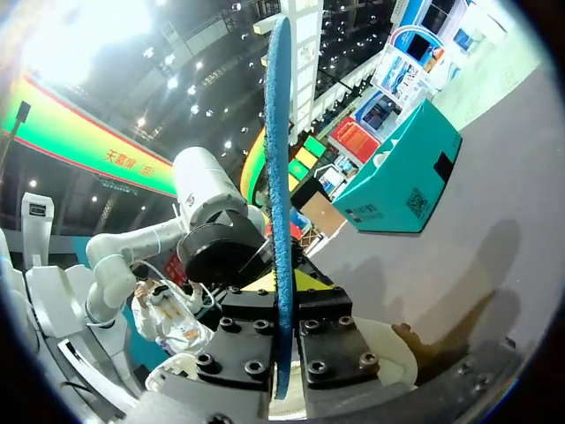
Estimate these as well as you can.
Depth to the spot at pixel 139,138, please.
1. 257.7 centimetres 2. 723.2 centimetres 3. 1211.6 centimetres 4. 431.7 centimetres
4.
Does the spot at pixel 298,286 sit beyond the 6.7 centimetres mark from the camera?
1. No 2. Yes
2.
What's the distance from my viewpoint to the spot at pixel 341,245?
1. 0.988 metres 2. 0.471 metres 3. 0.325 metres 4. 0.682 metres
4.
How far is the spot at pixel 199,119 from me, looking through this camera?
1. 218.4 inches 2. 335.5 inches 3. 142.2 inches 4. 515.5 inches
1.
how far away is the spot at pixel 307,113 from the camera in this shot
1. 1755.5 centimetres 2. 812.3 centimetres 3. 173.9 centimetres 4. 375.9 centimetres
2.
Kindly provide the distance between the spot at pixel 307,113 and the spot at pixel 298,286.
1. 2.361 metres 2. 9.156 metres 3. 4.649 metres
2.
